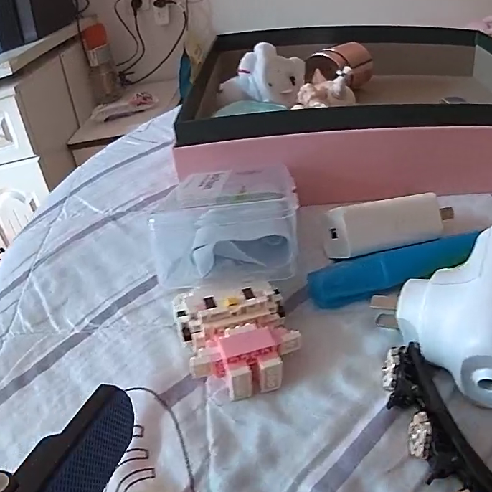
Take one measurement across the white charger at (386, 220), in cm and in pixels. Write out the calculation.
True size ≈ 2.2 cm
Edge pixels: (383, 200), (391, 248)
Size in pixels = √((391 - 383)² + (248 - 200)²) = 49 px
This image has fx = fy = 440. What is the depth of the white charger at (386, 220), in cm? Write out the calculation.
Depth = focal length × true size / size in pixels = 440 × 2.2 / 49 = 19.8 cm
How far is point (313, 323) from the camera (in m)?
0.19
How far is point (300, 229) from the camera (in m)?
0.24
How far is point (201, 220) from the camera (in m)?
0.17
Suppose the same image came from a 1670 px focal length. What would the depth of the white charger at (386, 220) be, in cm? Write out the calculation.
Depth = focal length × true size / size in pixels = 1670 × 2.2 / 49 = 75.0 cm
